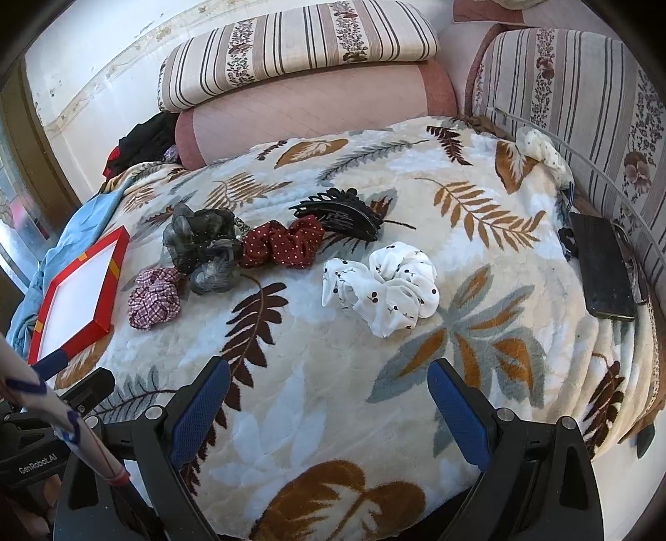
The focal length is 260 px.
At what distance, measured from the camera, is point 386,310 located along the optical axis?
6.73 inches

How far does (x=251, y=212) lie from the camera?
0.349 m

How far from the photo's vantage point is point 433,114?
1.668 ft

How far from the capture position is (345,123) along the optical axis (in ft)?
1.777

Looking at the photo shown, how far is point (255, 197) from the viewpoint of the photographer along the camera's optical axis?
37.0cm

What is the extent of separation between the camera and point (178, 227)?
21.5 centimetres

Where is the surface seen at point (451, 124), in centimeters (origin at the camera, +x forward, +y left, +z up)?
(46.0, -28.8, 38.4)

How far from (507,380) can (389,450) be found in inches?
3.85

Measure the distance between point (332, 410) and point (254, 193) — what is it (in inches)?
13.47

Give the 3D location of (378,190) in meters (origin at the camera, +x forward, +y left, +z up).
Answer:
(0.328, -0.067, 0.133)

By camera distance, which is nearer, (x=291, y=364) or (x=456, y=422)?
(x=456, y=422)

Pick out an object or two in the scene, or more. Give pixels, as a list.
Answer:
- black phone (604, 266)

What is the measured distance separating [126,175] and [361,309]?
0.884m

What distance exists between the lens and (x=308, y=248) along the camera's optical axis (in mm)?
246

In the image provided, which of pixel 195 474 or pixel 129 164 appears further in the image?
pixel 129 164

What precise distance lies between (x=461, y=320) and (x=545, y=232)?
0.188m

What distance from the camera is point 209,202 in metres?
0.403

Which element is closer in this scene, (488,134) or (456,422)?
(456,422)
